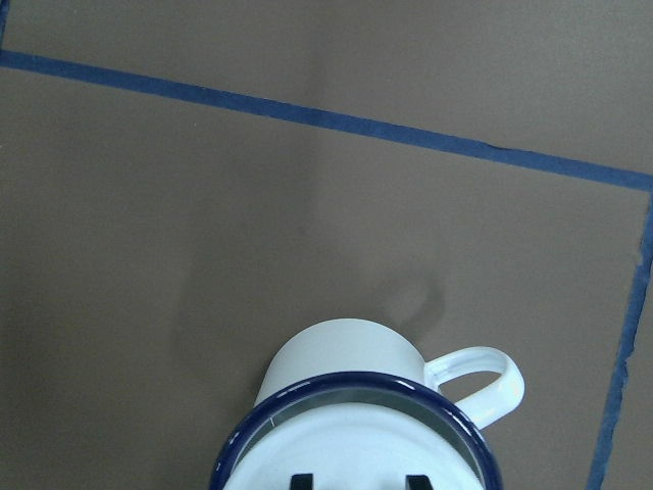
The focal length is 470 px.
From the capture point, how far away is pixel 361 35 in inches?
10.61

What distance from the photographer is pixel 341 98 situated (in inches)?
10.67

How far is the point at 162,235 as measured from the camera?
276mm

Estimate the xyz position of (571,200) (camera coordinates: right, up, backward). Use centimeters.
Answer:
(14.0, 2.7, -27.1)

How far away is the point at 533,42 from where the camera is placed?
0.879 ft

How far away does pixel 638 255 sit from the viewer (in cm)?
27.1

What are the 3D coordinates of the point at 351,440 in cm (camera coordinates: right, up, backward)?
(0.9, -6.7, -16.5)

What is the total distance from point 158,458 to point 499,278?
0.738 ft

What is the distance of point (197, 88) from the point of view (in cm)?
27.2

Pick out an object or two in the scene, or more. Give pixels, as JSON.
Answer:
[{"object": "cup", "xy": [337, 352]}]

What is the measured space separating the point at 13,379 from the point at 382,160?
252mm

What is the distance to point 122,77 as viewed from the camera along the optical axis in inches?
10.71

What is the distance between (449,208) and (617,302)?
11.1 cm

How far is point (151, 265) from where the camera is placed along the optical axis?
27.6cm

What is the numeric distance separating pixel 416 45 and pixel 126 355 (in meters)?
0.25

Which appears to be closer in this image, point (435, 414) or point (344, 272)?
point (435, 414)

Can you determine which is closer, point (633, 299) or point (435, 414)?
point (435, 414)
